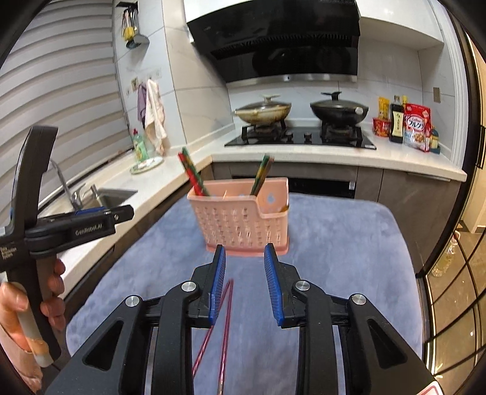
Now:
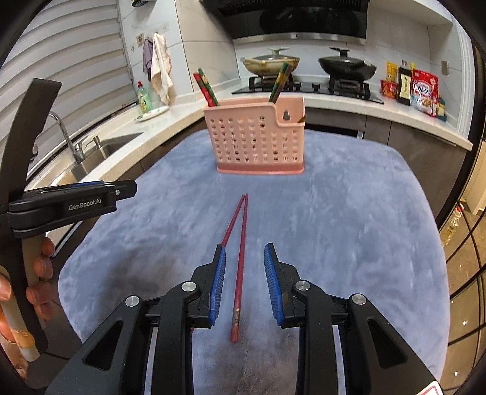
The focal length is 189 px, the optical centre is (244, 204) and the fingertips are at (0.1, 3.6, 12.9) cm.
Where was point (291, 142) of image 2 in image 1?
[274, 229]
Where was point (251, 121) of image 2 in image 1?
[234, 212]
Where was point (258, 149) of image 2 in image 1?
[242, 235]
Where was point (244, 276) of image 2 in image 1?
[228, 349]
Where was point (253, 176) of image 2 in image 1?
[239, 259]
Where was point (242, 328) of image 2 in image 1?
[225, 393]
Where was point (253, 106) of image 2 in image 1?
[236, 200]
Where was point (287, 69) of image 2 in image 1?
[267, 163]
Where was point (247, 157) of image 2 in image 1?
[232, 241]
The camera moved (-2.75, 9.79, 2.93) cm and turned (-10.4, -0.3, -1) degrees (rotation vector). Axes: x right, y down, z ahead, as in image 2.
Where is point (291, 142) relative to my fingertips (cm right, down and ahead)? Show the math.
Match in image 1: (274, 229)
Lens distortion: too large to triangulate
Depth by eye ~ 32.3 cm
Right of the camera ~ 8.5 cm
Down from the camera ~ -11.2 cm
Offset = (right, down, depth) - fingertips = (8.5, -11.2, 32.3) - (0.1, 3.6, 12.9) = (8.4, -14.8, 19.4) cm
Between the fingers? no
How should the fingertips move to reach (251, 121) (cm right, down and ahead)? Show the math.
Match in image 1: (234, 212)
Lens distortion: too large to triangulate
Depth by eye ~ 30.7 cm
Right of the camera ~ 1.2 cm
Down from the camera ~ -14.4 cm
Offset = (right, down, depth) - fingertips = (1.2, -14.4, 30.7) - (0.1, 3.6, 12.9) = (1.1, -18.0, 17.8) cm
Between the fingers? no
